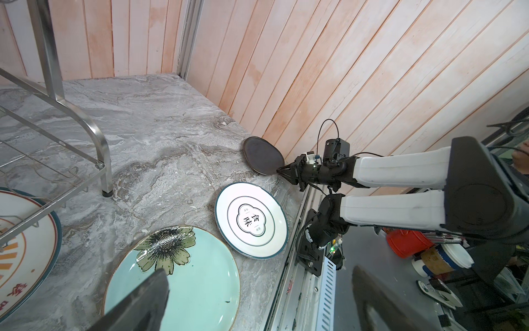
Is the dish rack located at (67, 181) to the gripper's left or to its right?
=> left
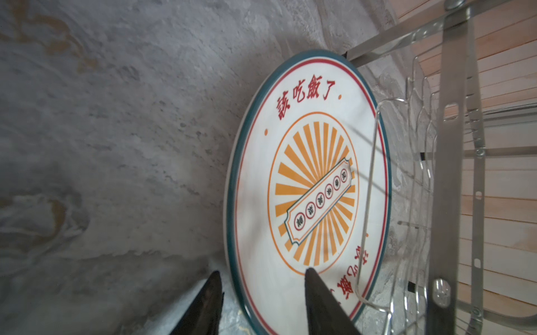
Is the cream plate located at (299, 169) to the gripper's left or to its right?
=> right
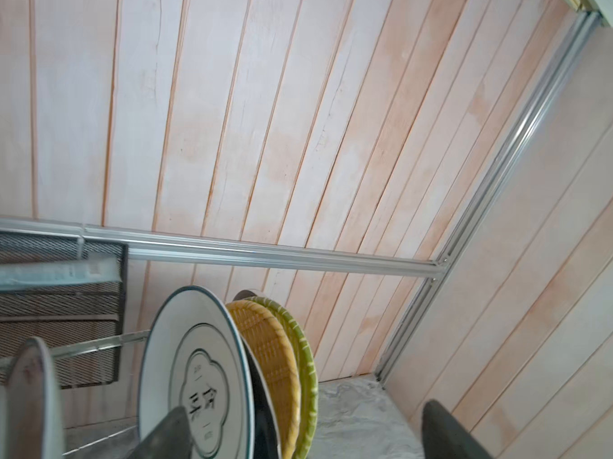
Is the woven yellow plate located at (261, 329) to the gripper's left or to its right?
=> left
